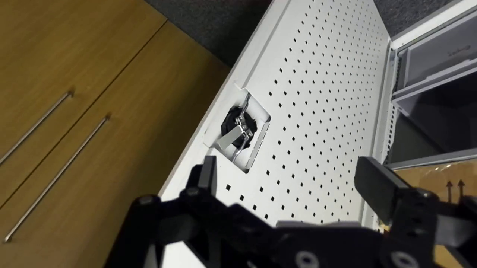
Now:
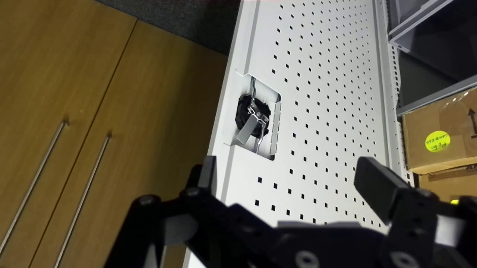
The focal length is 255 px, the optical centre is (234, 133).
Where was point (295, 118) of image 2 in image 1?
[279, 142]
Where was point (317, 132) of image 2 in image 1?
[297, 162]
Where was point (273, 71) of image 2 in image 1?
[270, 94]
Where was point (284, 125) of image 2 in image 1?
[267, 145]
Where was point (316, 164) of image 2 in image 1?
[287, 191]
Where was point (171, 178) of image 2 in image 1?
[153, 175]
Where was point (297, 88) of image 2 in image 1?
[289, 116]
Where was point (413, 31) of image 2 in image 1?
[416, 98]
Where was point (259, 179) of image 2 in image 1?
[228, 186]
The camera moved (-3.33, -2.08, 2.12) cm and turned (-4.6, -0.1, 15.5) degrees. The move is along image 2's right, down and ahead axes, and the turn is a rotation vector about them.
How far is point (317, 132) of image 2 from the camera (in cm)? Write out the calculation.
Same point in image 1: (297, 162)
Lens distortion: small
With the camera's turn undone = (297, 162) rotated by (4.6, 0.1, -15.5) degrees = (300, 124)
Parallax in x = 300 − 317 = -17 px
Pixels from centre = 300 − 234 = 66 px
Depth = (focal length × move right − pixels from centre × move ahead) ÷ parallax = (255 × (-3.33) − 66 × 2.12) ÷ (-17) = (-849.15 − 139.92) ÷ (-17) = -989.07 ÷ (-17) = 58.2 cm
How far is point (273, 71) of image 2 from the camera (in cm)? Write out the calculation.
Same point in image 1: (270, 94)
Lens distortion: small
With the camera's turn undone = (270, 94) rotated by (4.6, 0.1, -15.5) degrees = (256, 65)
Parallax in x = 256 − 273 = -17 px
Pixels from centre = 256 − 234 = 22 px
Depth = (focal length × move right − pixels from centre × move ahead) ÷ parallax = (255 × (-3.33) − 22 × 2.12) ÷ (-17) = (-849.15 − 46.64) ÷ (-17) = -895.79 ÷ (-17) = 52.7 cm
